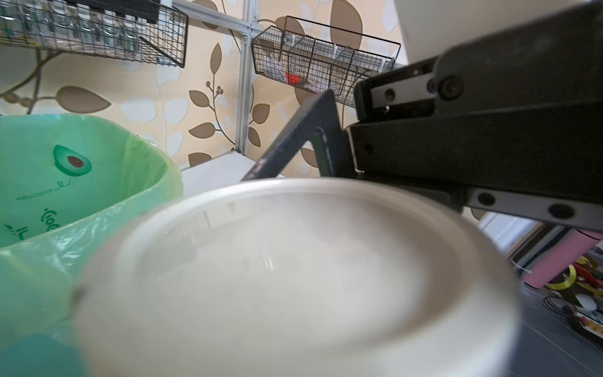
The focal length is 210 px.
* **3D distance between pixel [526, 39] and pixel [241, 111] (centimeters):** 86.6
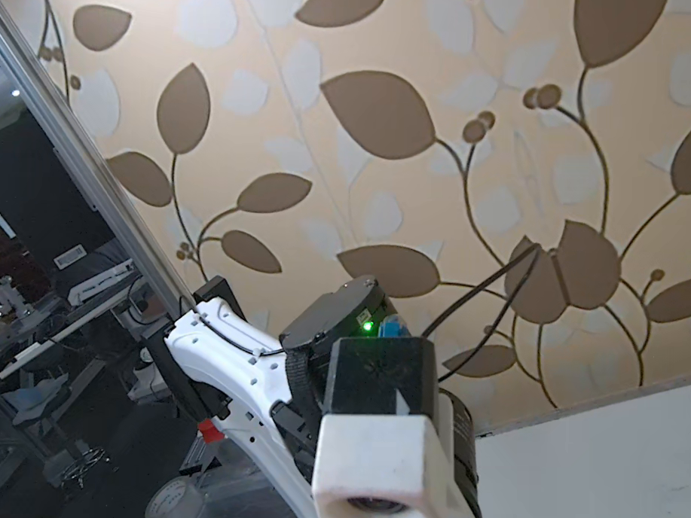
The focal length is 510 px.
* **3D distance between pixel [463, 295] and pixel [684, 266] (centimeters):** 29.0
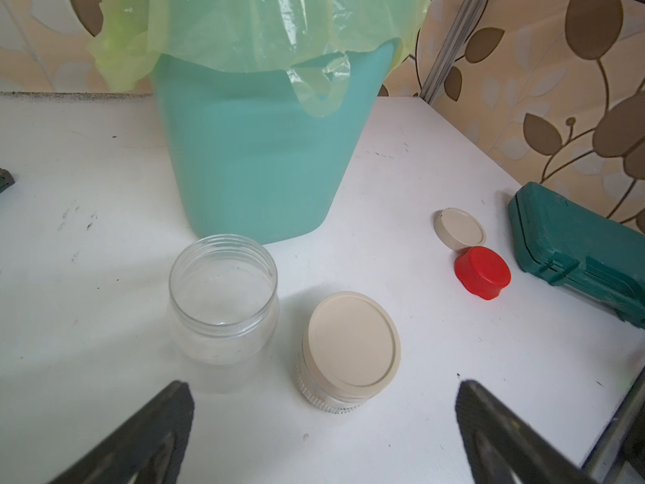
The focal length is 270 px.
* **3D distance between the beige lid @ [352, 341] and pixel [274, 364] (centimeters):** 8.9
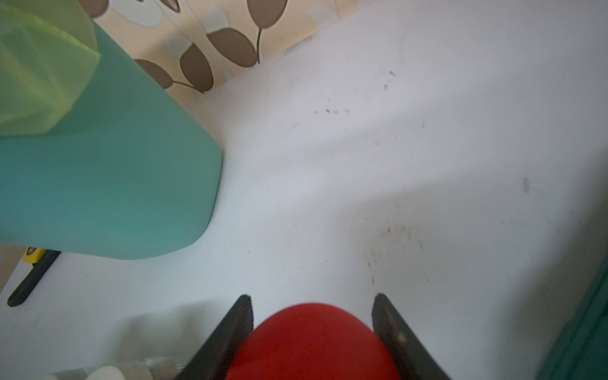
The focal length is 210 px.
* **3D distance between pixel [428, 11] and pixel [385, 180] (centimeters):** 28.3
